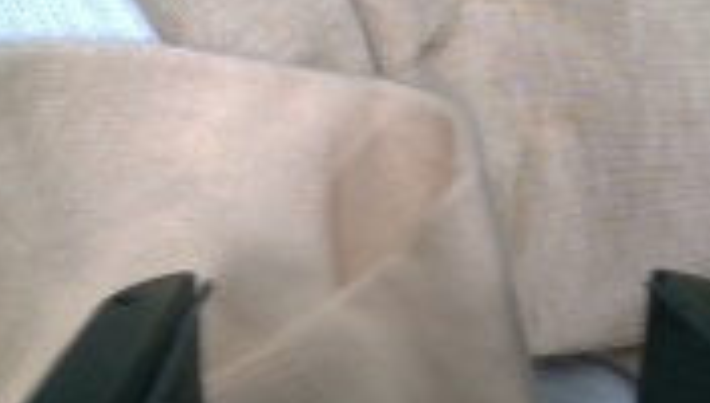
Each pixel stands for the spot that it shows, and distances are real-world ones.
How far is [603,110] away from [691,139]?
1.4cm

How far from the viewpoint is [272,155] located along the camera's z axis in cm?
11.6

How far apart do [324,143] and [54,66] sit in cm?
3.5

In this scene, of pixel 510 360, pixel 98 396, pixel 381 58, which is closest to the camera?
pixel 98 396

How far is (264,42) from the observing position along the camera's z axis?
12.5 cm

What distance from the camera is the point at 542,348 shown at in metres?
0.14

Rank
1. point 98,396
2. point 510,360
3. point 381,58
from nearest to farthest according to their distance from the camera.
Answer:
point 98,396, point 510,360, point 381,58

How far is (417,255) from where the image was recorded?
0.11 m

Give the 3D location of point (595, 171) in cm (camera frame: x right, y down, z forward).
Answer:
(3.8, -0.5, 13.9)

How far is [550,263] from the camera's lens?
0.456 feet

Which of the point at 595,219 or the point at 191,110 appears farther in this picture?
the point at 595,219

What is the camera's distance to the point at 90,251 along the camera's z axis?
4.65 inches

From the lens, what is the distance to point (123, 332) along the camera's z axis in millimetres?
83

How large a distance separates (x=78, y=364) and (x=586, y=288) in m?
0.09

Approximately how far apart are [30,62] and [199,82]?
0.068ft

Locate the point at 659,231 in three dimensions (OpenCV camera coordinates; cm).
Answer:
(4.7, 0.5, 13.6)

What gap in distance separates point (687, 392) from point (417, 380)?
0.116 ft

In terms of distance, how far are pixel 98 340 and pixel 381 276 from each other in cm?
4.3

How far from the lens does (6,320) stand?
11.9cm

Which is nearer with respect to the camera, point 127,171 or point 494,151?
point 127,171

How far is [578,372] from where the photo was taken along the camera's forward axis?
14.3cm

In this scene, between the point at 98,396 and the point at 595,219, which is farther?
the point at 595,219

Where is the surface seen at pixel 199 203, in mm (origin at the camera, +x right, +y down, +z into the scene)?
(-21, 0, 117)
